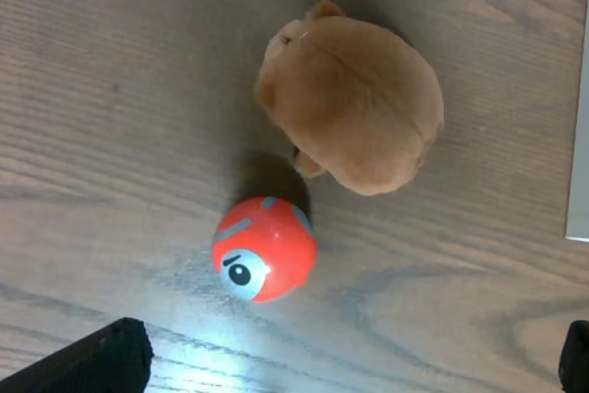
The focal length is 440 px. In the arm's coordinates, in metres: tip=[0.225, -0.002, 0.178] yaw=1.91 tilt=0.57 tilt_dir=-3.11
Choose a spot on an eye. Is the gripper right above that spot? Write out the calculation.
Eye: at (245, 269)
Where the gripper would land: (297, 273)
Offset right in the image ≈ -0.027 m
Offset up in the image ≈ 0.002 m
Image right, in the arm's axes = (cos(yaw), sin(yaw)) = (cos(1.91), sin(1.91)) = (-0.333, 0.943)
Image up, in the arm's axes = (-sin(yaw), cos(yaw)) = (-0.943, -0.333)
Move = offset right × image right + offset up × image up = -0.027 × (-0.333, 0.943) + 0.002 × (-0.943, -0.333) = (0.007, -0.026) m
Target = tip + move = (0.225, -0.002) + (0.007, -0.026) = (0.232, -0.028) m
Length of the move = √(0.007² + (-0.026)²) = 0.027 m
Lined up (within 0.02 m)? 0.027 ≥ 0.02, so no
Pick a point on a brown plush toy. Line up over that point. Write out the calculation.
Brown plush toy: at (347, 88)
Where the gripper would land: (297, 273)
Offset right in the image ≈ 0.021 m
Offset up in the image ≈ 0.093 m
Image right, in the arm's axes = (cos(yaw), sin(yaw)) = (cos(1.91), sin(1.91)) = (-0.333, 0.943)
Image up, in the arm's axes = (-sin(yaw), cos(yaw)) = (-0.943, -0.333)
Move = offset right × image right + offset up × image up = 0.021 × (-0.333, 0.943) + 0.093 × (-0.943, -0.333) = (-0.095, -0.011) m
Target = tip + move = (0.225, -0.002) + (-0.095, -0.011) = (0.130, -0.013) m
Length of the move = √((-0.095)² + (-0.011)²) = 0.096 m
Lined up before the move (within 0.02 m)? 0.096 ≥ 0.02, so no
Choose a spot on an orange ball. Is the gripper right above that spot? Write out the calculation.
Orange ball: at (262, 246)
Where the gripper would land: (297, 273)
Offset right in the image ≈ -0.018 m
Offset up in the image ≈ 0.014 m
Image right, in the arm's axes = (cos(yaw), sin(yaw)) = (cos(1.91), sin(1.91)) = (-0.333, 0.943)
Image up, in the arm's axes = (-sin(yaw), cos(yaw)) = (-0.943, -0.333)
Move = offset right × image right + offset up × image up = -0.018 × (-0.333, 0.943) + 0.014 × (-0.943, -0.333) = (-0.007, -0.022) m
Target = tip + move = (0.225, -0.002) + (-0.007, -0.022) = (0.218, -0.024) m
Length of the move = √((-0.007)² + (-0.022)²) = 0.023 m
Lined up (within 0.02 m)? 0.023 ≥ 0.02, so no
